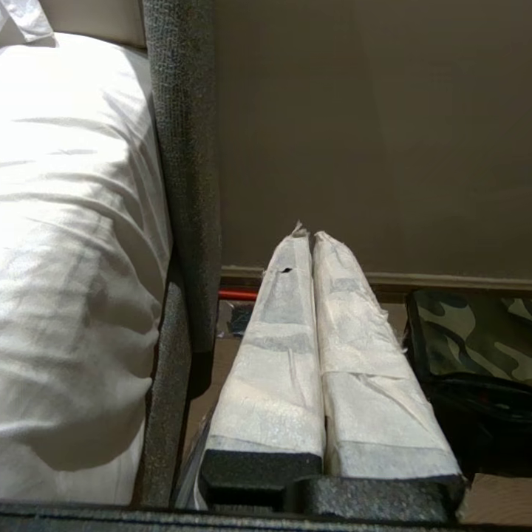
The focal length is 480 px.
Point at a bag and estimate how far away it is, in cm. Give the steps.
Location: (511, 357)
Edge pixels: (508, 475), (518, 299)
Span in pixels = sqrt((518 - 508)**2 + (475 - 299)**2) = 176 px
Physical span ~ 29.2 cm
Distance from the camera = focal length * physical span / span in pixels = 480 * 29.2 / 176 = 79.6 cm
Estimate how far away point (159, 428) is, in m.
0.541
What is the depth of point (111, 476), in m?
0.371
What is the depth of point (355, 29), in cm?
68.3
